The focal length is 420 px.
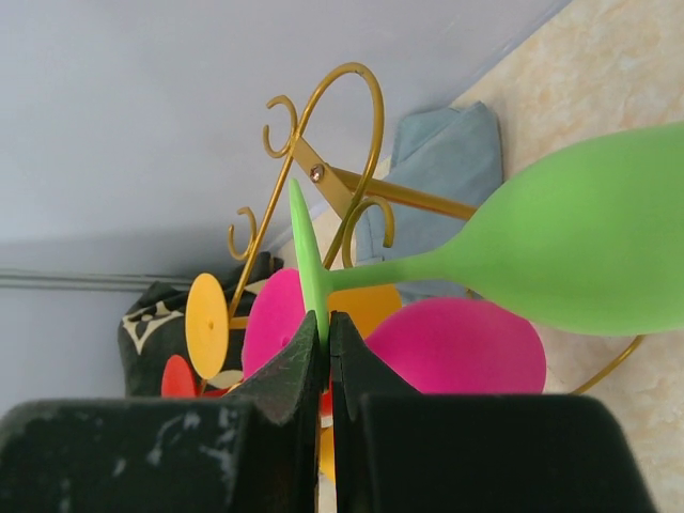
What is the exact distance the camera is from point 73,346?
86.7 cm

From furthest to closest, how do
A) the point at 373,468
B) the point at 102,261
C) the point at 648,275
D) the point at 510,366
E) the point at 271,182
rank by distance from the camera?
the point at 102,261
the point at 271,182
the point at 510,366
the point at 648,275
the point at 373,468

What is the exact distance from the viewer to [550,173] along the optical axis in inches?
5.50

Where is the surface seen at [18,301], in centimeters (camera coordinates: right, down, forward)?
(-65.7, 8.5, 84.1)

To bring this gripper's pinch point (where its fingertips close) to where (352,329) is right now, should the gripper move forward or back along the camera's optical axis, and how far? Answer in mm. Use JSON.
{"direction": "back", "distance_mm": 28}

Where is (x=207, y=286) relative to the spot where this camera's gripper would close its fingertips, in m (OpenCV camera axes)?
(-0.095, 0.000, 0.158)

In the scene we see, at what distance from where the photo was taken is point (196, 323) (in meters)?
0.323

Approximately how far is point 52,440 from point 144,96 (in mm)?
556

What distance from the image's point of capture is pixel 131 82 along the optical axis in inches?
18.82

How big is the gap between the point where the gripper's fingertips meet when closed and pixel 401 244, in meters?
0.454

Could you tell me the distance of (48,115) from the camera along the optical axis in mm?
502

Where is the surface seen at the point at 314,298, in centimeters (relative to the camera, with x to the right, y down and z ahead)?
(-0.9, 1.2, 13.4)

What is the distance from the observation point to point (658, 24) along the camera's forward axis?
1.246 ft

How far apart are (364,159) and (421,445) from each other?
2.242ft

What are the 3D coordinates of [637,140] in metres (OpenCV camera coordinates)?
(0.093, -0.037, 0.130)

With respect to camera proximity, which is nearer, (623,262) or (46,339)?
(623,262)

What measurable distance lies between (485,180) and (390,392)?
459 mm

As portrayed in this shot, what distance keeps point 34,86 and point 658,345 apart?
681 millimetres

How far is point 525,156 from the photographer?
475mm

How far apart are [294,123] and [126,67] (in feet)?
1.087

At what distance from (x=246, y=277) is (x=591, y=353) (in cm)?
34.0

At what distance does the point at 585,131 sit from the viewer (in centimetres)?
42.5

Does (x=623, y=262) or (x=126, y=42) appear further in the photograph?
(x=126, y=42)

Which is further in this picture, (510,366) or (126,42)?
(126,42)

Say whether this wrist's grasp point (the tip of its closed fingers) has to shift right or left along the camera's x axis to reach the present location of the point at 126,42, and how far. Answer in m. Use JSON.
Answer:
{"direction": "left", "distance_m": 0.219}

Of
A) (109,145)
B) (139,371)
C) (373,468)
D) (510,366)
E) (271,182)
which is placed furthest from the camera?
(139,371)

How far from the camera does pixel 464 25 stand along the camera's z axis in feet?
1.549
